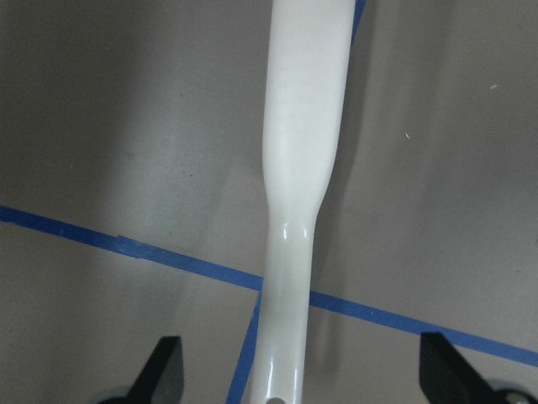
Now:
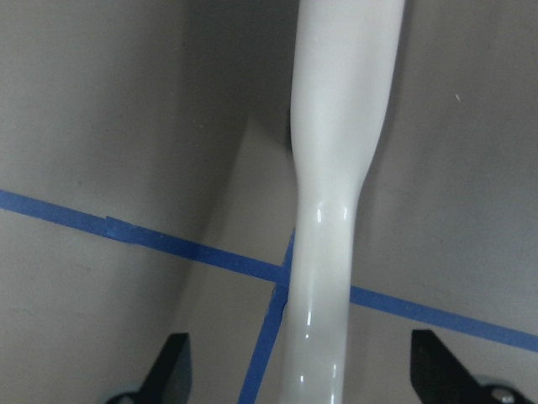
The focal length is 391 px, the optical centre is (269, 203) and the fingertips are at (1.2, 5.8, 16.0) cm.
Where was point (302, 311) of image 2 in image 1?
[269, 315]
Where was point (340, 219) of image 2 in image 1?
[301, 238]
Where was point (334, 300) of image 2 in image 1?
[295, 306]
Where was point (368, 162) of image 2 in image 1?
[323, 193]
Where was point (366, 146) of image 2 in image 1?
[319, 180]
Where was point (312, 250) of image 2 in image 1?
[278, 264]
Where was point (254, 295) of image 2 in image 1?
[241, 302]
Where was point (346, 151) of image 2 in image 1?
[304, 183]
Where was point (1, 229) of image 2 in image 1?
[32, 247]
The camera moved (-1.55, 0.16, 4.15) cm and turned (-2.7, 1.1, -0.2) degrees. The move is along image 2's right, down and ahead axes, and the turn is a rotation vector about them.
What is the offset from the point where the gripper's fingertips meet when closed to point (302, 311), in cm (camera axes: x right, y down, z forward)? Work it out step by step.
Same point in image 1: (269, 315)
Lens distortion: small
With the camera's turn undone = (269, 315) rotated by (2.7, -1.1, 0.2) degrees = (261, 295)
Parallax in x = 261 - 302 = -41 px
Pixels from centre = 261 - 269 = -8 px
Depth = (focal length × move right - pixels from centre × move ahead) / parallax = (391 × (-1.55) - (-8) × 4.15) / (-41) = (-606.05 - (-33.2)) / (-41) = -572.85 / (-41) = 14.0 cm
Right of the camera = (x - centre x) × depth / focal length = (302 - 269) × 14.0 / 391 = 1.2 cm
Down from the camera = (y - centre y) × depth / focal length = (311 - 203) × 14.0 / 391 = 3.9 cm
From the fingertips = (right, down, depth) - fingertips = (1.2, 3.9, 14.0) - (1.2, 5.8, 16.0) = (0.0, -1.9, -2.0) cm
Would the fingertips close on that exact spot? no
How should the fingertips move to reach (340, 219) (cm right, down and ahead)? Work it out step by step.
Same point in image 1: (301, 238)
Lens distortion: small
With the camera's turn undone = (301, 238) rotated by (2.7, -1.1, 0.2) degrees = (293, 220)
Parallax in x = 293 - 340 = -47 px
Pixels from centre = 293 - 269 = 24 px
Depth = (focal length × move right - pixels from centre × move ahead) / parallax = (391 × (-1.55) - 24 × 4.15) / (-47) = (-606.05 - 99.6) / (-47) = -705.65 / (-47) = 15.0 cm
Right of the camera = (x - centre x) × depth / focal length = (340 - 269) × 15.0 / 391 = 2.7 cm
Down from the camera = (y - centre y) × depth / focal length = (219 - 203) × 15.0 / 391 = 0.6 cm
From the fingertips = (right, down, depth) - fingertips = (2.7, 0.6, 15.0) - (1.2, 5.8, 16.0) = (1.5, -5.2, -1.0) cm
Would the fingertips close on that exact spot? no
